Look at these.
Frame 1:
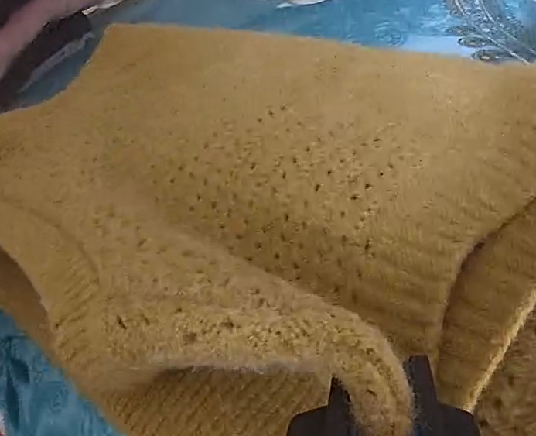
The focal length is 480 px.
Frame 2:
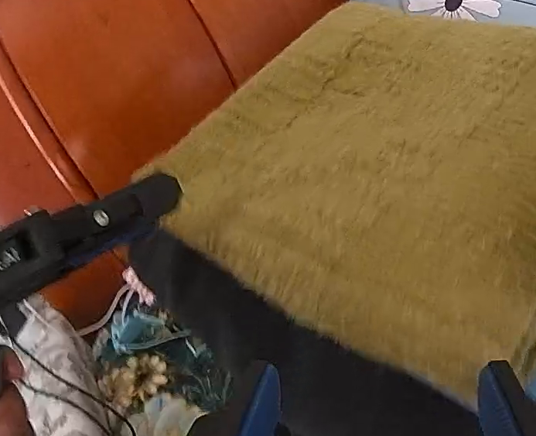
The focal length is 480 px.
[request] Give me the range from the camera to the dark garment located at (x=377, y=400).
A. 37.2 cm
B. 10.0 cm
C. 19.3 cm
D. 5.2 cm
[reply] C
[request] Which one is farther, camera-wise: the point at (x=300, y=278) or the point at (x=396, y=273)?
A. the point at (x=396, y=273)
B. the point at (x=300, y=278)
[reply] B
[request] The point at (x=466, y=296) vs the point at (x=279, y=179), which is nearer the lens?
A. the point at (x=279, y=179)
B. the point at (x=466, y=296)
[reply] B
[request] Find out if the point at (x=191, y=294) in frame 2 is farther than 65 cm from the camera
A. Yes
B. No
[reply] B
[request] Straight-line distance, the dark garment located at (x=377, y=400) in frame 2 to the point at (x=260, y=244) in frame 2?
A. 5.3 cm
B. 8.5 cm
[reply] B
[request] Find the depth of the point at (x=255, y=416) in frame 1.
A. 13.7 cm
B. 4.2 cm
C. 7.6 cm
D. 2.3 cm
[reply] A
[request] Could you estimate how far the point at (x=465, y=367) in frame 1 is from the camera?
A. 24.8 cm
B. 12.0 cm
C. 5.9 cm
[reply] B
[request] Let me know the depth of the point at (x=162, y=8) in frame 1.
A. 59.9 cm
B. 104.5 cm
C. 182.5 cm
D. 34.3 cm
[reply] A
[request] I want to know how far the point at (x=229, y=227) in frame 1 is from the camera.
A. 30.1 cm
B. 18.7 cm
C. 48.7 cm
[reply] B
